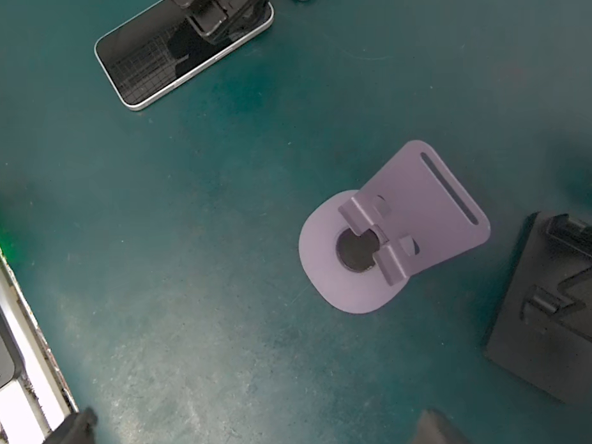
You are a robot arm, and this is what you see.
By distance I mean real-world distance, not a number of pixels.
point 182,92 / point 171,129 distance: 0.032m.
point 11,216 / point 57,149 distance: 0.062m.
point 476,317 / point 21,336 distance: 0.336m.
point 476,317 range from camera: 0.335m.
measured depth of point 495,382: 0.328m.
